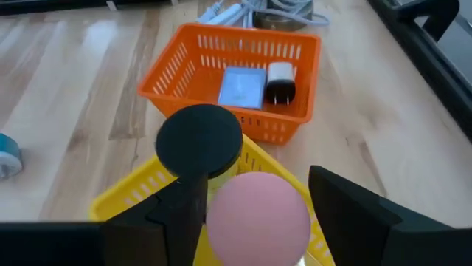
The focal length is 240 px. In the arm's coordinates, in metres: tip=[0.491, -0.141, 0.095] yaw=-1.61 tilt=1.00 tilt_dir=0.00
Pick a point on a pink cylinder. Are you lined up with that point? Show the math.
Pink cylinder: at (257, 211)
Spot straight below the gripper: (257, 235)
Gap right in the image ~ -0.003 m
Gap up in the image ~ -0.025 m (measured parallel to the ground, though from here the point appears above the landing spot)
Image right, in the arm's axes = (cos(yaw), sin(yaw)) = (cos(-1.61), sin(-1.61)) = (-0.039, -0.999)
Image up, in the arm's axes = (-sin(yaw), cos(yaw)) = (0.999, -0.039)
Move = gap right * image right + gap up * image up = -0.003 * (-0.039, -0.999) + (-0.025) * (0.999, -0.039) = (-0.025, 0.004) m
New position = tip + move = (0.491, -0.141) + (-0.025, 0.004) = (0.466, -0.137) m
Distance to move = sqrt((-0.025)**2 + 0.004**2) = 0.025 m
Lined up (within 0.02 m)? 0.025 >= 0.02, so no
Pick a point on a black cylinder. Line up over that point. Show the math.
Black cylinder: at (200, 139)
Spot straight below the gripper: (257, 235)
Gap right in the image ~ -0.030 m
Gap up in the image ~ 0.024 m
Image right, in the arm's axes = (cos(yaw), sin(yaw)) = (cos(-1.61), sin(-1.61)) = (-0.039, -0.999)
Image up, in the arm's axes = (-sin(yaw), cos(yaw)) = (0.999, -0.039)
Move = gap right * image right + gap up * image up = -0.030 * (-0.039, -0.999) + 0.024 * (0.999, -0.039) = (0.025, 0.029) m
New position = tip + move = (0.491, -0.141) + (0.025, 0.029) = (0.516, -0.112) m
Distance to move = sqrt(0.025**2 + 0.029**2) = 0.038 m
Already lined up (within 0.02 m)? 0.038 >= 0.02, so no
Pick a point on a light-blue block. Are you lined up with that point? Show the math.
Light-blue block: at (241, 87)
Spot straight below the gripper: (257, 235)
Gap right in the image ~ -0.010 m
Gap up in the image ~ 0.134 m
Image right, in the arm's axes = (cos(yaw), sin(yaw)) = (cos(-1.61), sin(-1.61)) = (-0.039, -0.999)
Image up, in the arm's axes = (-sin(yaw), cos(yaw)) = (0.999, -0.039)
Move = gap right * image right + gap up * image up = -0.010 * (-0.039, -0.999) + 0.134 * (0.999, -0.039) = (0.134, 0.005) m
New position = tip + move = (0.491, -0.141) + (0.134, 0.005) = (0.625, -0.136) m
Distance to move = sqrt(0.134**2 + 0.005**2) = 0.134 m
Lined up (within 0.02 m)? 0.134 >= 0.02, so no
